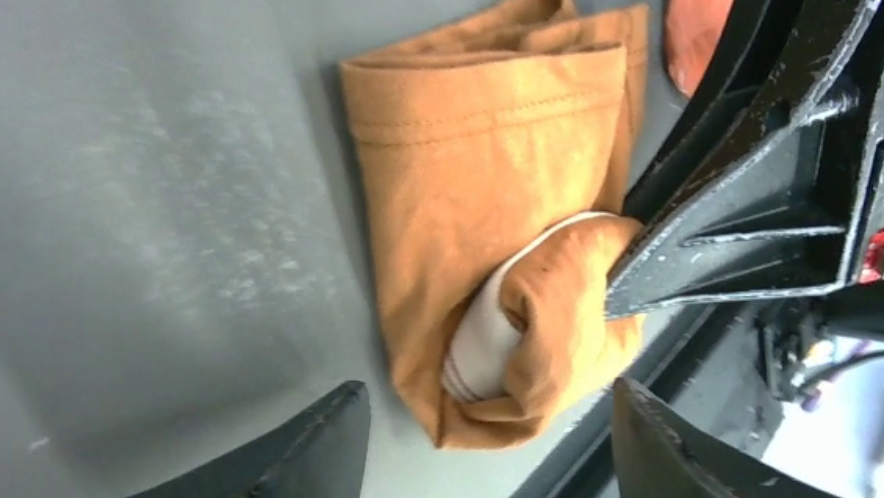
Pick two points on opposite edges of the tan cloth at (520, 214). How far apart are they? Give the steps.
Physical size ~ 11.7 cm
Edges: (488, 9), (553, 418)
Apparent size = sqrt((553 - 488)**2 + (418 - 9)**2) = 414 px
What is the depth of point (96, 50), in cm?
11.0
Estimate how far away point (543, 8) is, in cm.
18.7
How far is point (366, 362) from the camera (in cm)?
16.5
